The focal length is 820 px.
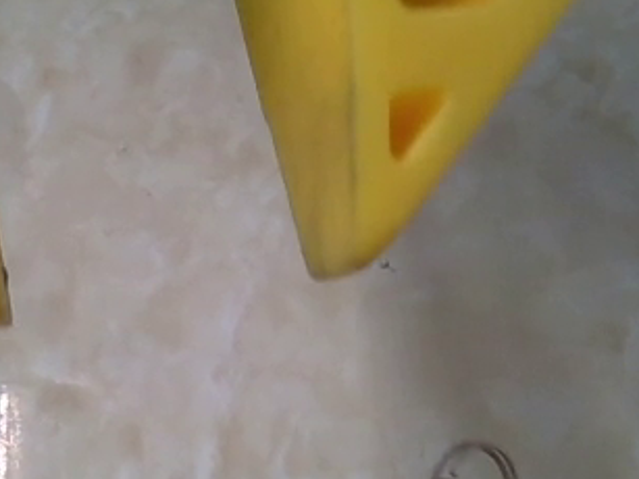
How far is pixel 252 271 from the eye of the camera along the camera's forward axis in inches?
10.88

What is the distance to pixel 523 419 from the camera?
24.9 centimetres

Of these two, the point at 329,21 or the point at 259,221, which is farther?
the point at 259,221

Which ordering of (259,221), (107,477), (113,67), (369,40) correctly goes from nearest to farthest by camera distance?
(369,40) → (107,477) → (259,221) → (113,67)

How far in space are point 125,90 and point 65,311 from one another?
9.9cm

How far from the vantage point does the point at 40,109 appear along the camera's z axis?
31.7 cm

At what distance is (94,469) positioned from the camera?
23.8 cm

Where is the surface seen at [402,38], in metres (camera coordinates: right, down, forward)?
(0.007, -0.017, 0.072)

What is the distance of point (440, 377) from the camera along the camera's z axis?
0.256 metres

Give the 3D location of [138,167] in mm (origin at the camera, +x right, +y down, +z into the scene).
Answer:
(-67, -27, 301)

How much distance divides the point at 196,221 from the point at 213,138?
37 millimetres

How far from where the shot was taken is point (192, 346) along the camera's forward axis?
0.261m

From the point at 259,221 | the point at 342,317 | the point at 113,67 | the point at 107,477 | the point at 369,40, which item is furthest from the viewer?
the point at 113,67

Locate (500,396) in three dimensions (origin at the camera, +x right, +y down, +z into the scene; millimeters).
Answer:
(54, 47, 253)

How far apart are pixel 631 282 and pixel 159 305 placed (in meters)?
0.151

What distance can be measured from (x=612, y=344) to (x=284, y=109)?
0.199 m

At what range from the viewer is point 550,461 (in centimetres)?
24.2

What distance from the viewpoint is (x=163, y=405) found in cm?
25.0

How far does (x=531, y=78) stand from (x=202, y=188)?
0.127 m

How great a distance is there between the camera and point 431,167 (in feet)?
0.251

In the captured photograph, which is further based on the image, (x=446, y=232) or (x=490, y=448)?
(x=446, y=232)

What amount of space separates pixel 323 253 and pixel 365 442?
17.1 cm

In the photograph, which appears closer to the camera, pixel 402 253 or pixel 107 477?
pixel 107 477
